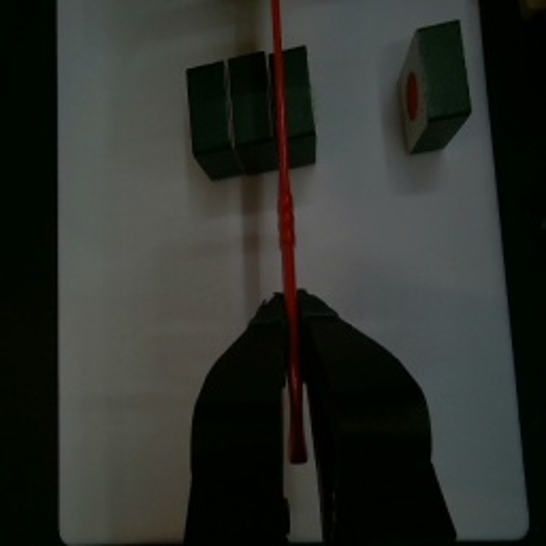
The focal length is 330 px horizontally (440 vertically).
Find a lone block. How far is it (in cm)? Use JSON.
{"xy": [434, 86], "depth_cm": 16.2}
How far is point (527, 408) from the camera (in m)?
0.18
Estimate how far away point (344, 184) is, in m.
0.20
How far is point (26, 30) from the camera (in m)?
0.23
